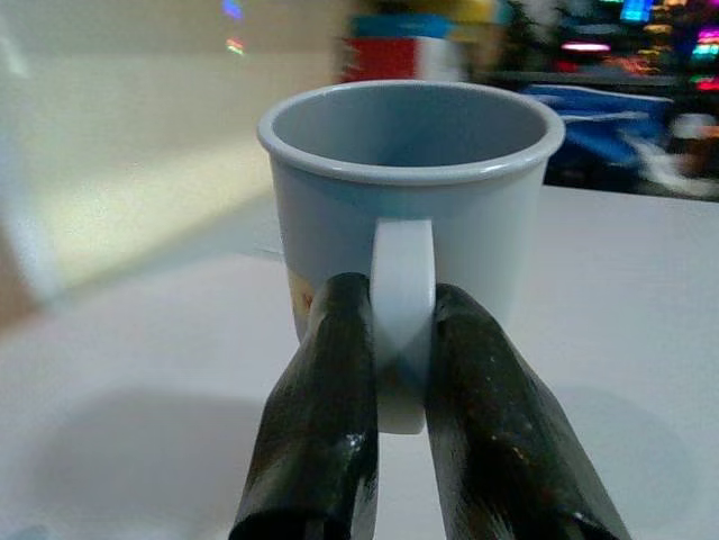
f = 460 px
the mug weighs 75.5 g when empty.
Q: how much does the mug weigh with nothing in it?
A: 75.5 g
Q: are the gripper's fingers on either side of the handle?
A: yes, there's one dark finger on each side of it.
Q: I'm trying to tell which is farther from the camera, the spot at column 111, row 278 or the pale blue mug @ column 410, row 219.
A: The spot at column 111, row 278
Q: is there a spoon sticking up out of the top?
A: no, there's no spoon
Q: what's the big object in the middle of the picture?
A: it's a pale blue-grey mug with a handle.
